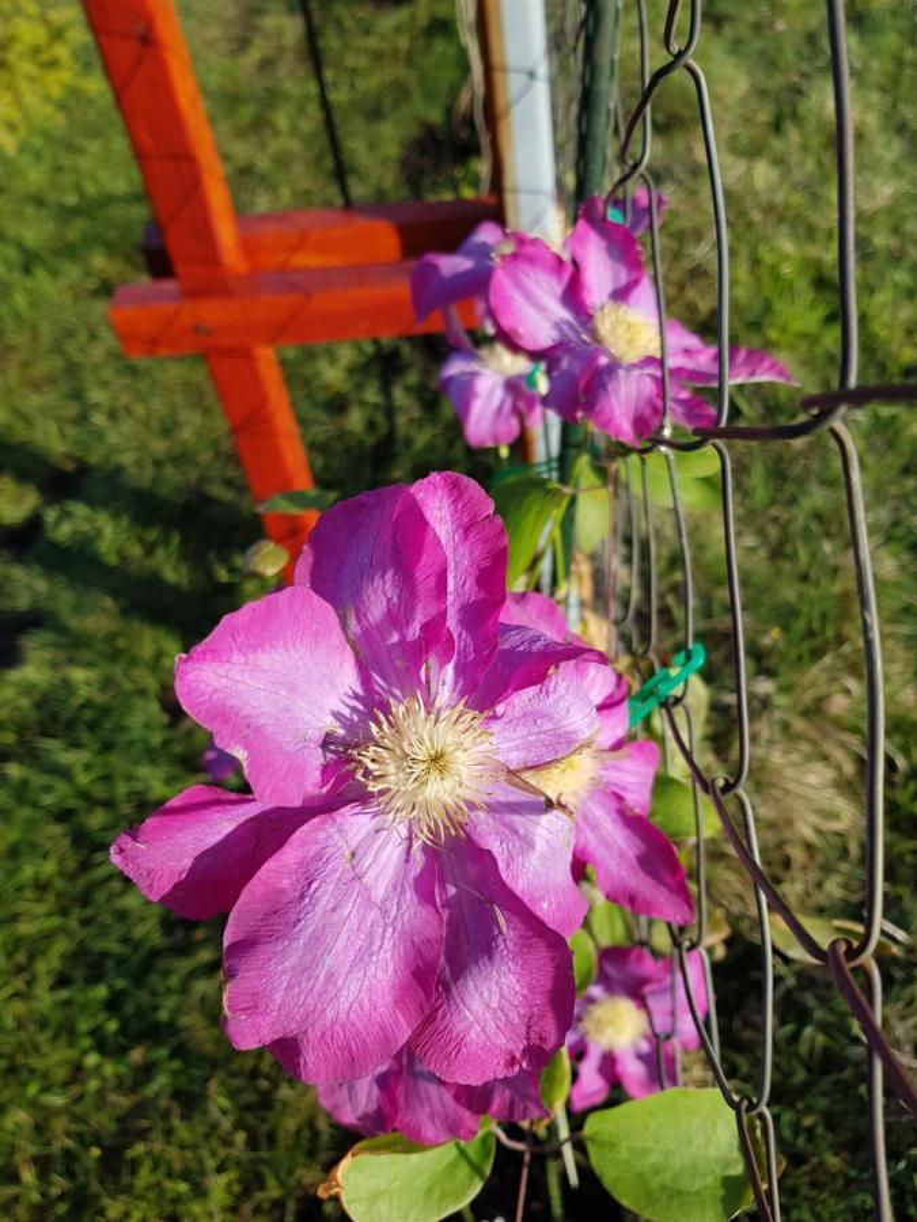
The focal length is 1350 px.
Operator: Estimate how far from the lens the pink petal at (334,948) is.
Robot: I'd estimate 0.296 metres.
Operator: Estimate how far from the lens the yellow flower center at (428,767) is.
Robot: I'd estimate 0.313 metres.
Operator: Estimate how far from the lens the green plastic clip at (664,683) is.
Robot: I'd estimate 0.378 metres.
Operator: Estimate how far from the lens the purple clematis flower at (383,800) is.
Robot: I'd estimate 0.315 metres.
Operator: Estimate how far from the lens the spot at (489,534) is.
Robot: I'd estimate 0.304 metres.
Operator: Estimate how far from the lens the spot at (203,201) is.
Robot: I'd estimate 0.548 metres.
